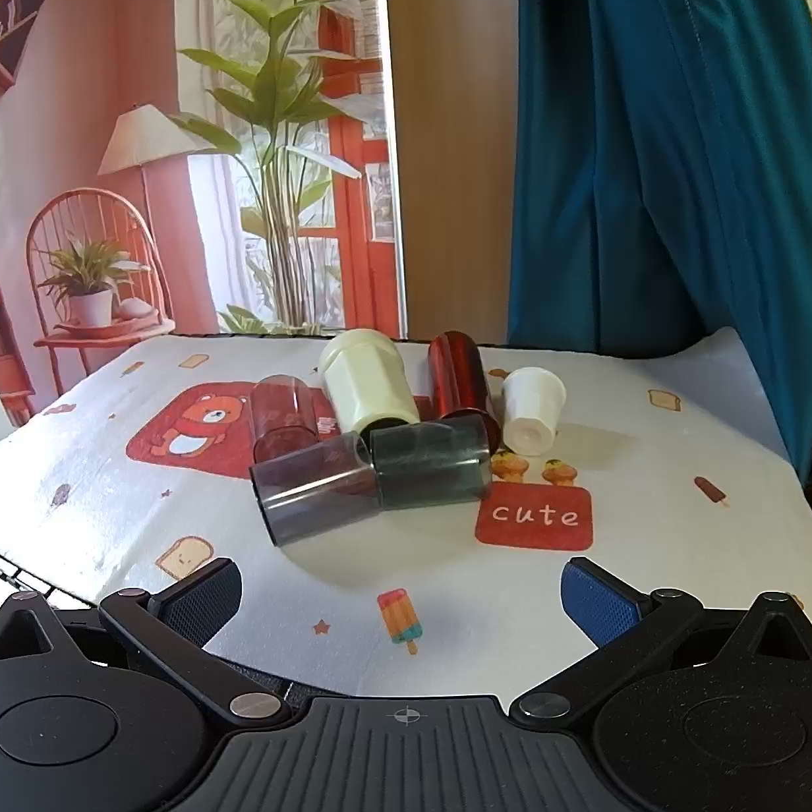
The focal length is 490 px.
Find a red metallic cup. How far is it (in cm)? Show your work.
Position in the image: (459, 391)
Endpoints: (432, 403), (488, 387)
Size in pixels = √((488 - 432)² + (403 - 387)²) = 58 px
True size ≈ 5.4 cm
Distance from the camera = focal length × true size / size in pixels = 490 × 5.4 / 58 = 45.6 cm
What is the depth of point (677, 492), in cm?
38.9
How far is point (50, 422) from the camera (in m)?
0.558
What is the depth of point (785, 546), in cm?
32.1
